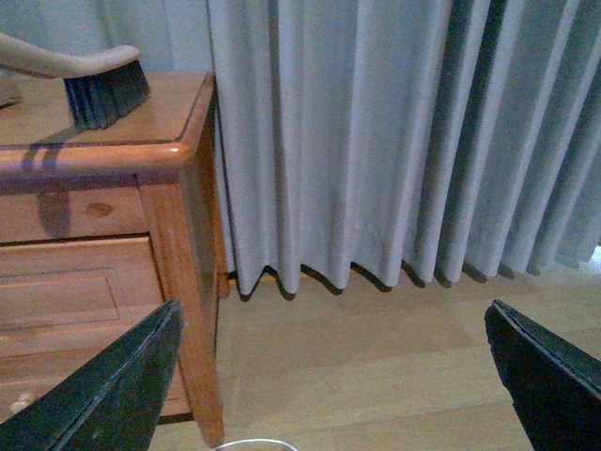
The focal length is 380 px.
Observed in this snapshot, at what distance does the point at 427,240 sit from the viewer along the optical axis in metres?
0.877

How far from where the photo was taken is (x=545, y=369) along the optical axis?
7.9cm

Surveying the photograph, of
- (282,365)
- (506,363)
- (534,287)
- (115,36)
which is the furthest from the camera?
(534,287)

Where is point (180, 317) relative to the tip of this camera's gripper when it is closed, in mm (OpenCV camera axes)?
(-42, 2, 5)

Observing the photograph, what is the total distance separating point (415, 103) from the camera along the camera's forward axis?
694 mm

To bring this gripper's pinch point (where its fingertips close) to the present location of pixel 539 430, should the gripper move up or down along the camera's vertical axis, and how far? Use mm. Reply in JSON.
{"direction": "down", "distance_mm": 22}

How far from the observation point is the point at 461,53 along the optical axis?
0.650m

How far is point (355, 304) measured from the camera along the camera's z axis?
38.48 inches

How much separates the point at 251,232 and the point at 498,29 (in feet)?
2.013

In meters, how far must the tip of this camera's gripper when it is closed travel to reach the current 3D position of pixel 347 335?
0.823

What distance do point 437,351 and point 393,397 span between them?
17.7cm

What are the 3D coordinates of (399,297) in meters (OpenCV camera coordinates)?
(0.263, 0.179, 0.994)

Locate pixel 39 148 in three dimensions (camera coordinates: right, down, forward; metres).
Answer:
(-0.237, -0.074, 0.336)

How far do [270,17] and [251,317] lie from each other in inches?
26.15

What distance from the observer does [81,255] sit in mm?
404

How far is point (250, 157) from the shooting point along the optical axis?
76.1 cm

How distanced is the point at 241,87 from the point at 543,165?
2.185ft

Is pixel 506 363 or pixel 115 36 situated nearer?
pixel 506 363

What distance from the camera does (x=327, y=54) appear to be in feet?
2.239

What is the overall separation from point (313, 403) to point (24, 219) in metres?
0.570

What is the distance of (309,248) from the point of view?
909 millimetres

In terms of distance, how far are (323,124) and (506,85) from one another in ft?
1.186

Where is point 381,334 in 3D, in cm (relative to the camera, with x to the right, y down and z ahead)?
(19.3, 24.9, 88.6)

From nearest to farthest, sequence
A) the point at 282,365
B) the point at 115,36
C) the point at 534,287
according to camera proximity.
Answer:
the point at 115,36, the point at 282,365, the point at 534,287

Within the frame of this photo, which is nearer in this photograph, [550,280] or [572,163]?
[572,163]

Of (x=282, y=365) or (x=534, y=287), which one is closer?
(x=282, y=365)

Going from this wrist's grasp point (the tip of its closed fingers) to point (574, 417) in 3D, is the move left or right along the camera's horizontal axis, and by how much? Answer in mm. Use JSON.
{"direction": "right", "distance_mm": 46}
